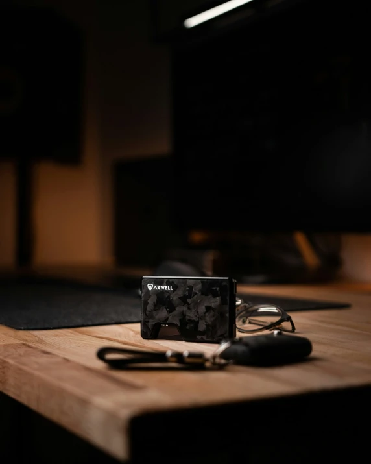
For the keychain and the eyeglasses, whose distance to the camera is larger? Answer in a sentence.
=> The eyeglasses are farther.
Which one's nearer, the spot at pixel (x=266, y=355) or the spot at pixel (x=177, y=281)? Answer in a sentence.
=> Pretty sure it's the spot at pixel (x=266, y=355).
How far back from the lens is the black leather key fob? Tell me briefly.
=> Approximately 74.0cm.
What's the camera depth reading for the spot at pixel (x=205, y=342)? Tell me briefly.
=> 84.2cm or so.
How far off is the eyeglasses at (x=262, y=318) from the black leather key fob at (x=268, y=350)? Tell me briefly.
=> Roughly 30.9cm.
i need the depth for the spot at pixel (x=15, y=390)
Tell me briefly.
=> Close to 74.6cm.
